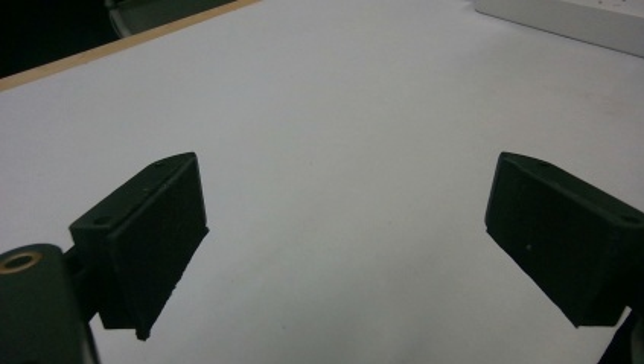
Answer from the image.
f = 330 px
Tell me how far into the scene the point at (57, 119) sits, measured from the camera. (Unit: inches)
12.5 in
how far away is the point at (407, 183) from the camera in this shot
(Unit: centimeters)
21.5 cm
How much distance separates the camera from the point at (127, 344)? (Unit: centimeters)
16.0 cm
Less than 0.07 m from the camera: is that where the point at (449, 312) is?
No
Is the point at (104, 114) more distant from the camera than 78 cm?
No
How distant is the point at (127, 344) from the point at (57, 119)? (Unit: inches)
10.4 in
